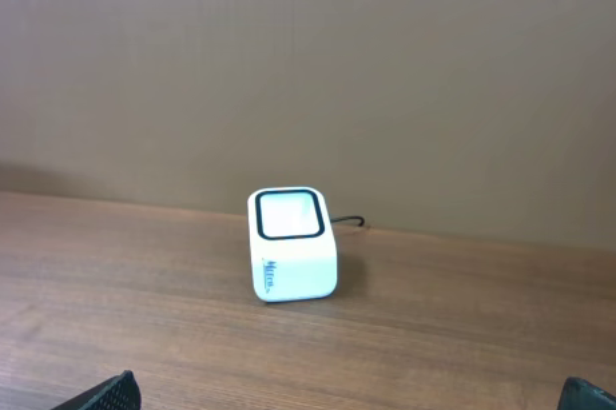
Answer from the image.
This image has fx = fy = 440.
**Figure out the distance from the fingertips to the white barcode scanner.**
I estimate 37.6 centimeters.

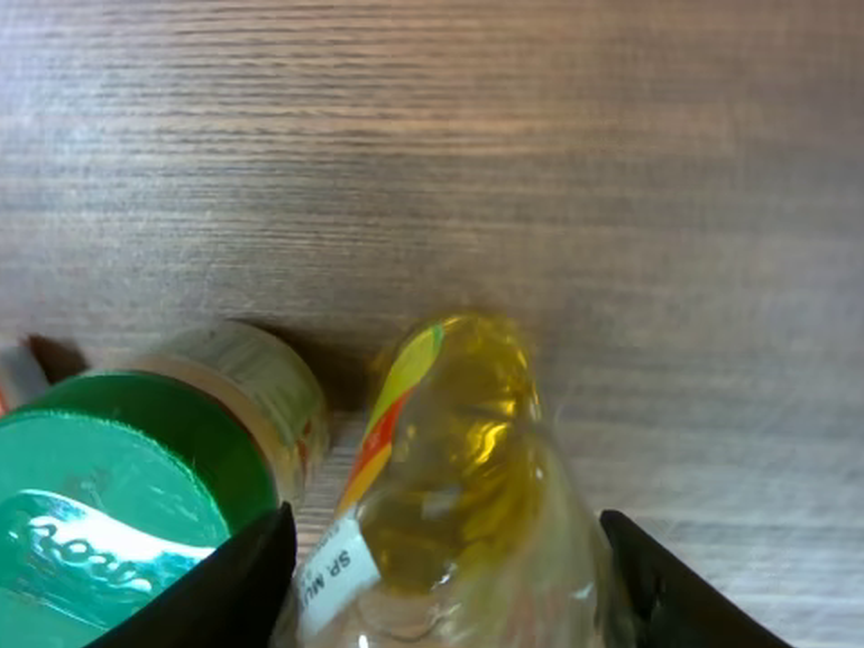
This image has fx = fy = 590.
**Figure out the distance from the fingertips to the green-lidded jar.**
I estimate 7.1 centimeters.

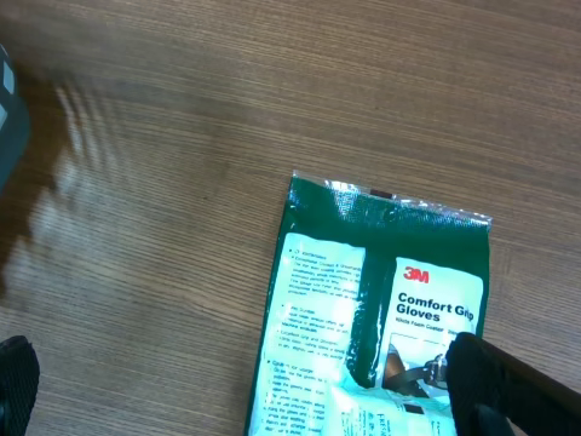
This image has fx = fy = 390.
**Figure out the distance from the fingertips to the pack at <380, 279>.**
I estimate 17.1 centimeters.

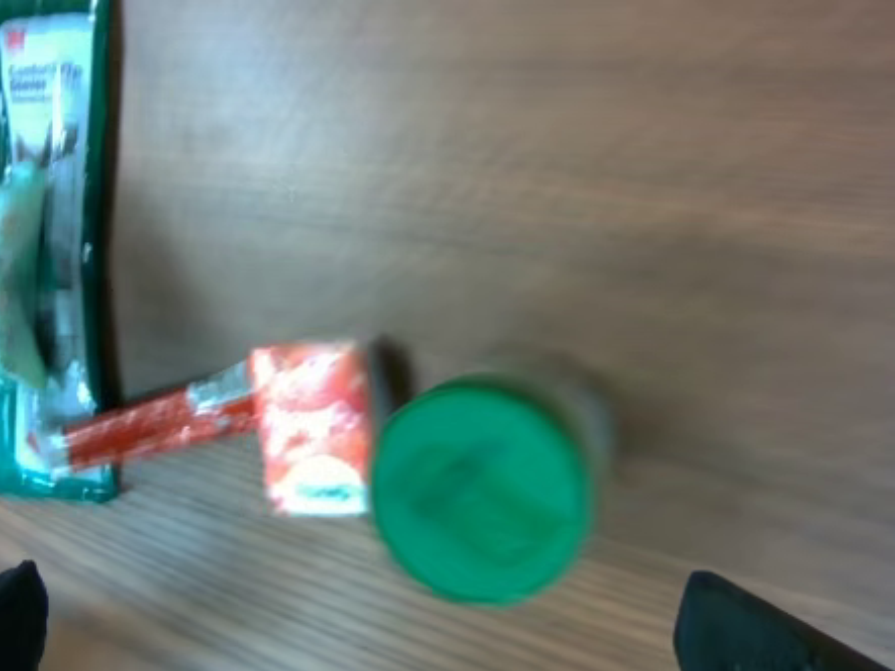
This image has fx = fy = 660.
**Figure out the distance from the fingertips to the green-lidded jar.**
I estimate 9.7 centimeters.

